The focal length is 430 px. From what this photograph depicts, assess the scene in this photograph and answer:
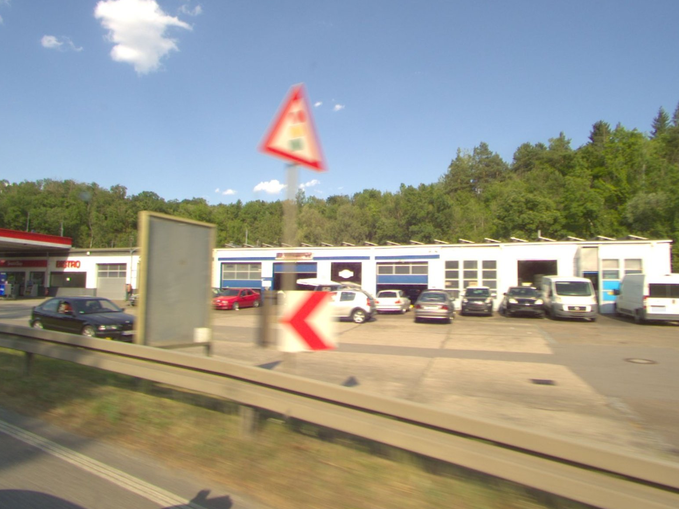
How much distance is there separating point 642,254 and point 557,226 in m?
35.1

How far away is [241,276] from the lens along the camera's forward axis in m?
37.8

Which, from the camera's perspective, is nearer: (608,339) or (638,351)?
(638,351)

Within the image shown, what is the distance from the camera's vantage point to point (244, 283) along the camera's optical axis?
34229mm

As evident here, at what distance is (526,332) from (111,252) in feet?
115

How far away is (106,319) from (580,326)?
19913 mm

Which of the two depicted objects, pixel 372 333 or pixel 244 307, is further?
pixel 244 307

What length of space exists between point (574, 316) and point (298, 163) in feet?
69.9

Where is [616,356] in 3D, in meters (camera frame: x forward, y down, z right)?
(12.31, 2.86, 8.10)

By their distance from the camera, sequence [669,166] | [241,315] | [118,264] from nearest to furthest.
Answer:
[241,315] → [118,264] → [669,166]

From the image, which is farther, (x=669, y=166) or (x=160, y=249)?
(x=669, y=166)

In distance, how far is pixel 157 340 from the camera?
6.02 meters

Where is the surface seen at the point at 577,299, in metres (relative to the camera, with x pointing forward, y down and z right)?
(21.26, 2.19, 11.99)

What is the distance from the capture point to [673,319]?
769 inches

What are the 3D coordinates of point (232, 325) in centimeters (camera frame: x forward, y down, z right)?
(1885, 298, -468)

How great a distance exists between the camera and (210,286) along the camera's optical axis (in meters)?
6.86

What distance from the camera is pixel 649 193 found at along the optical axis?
58.4 m

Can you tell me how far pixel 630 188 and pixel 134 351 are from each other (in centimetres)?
6756

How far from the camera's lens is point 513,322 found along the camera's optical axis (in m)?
21.5

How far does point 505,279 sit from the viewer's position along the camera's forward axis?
27.5 meters

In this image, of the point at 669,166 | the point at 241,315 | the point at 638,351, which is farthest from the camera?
the point at 669,166

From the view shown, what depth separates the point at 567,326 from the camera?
19.8 metres

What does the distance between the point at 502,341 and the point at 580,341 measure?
9.11 ft
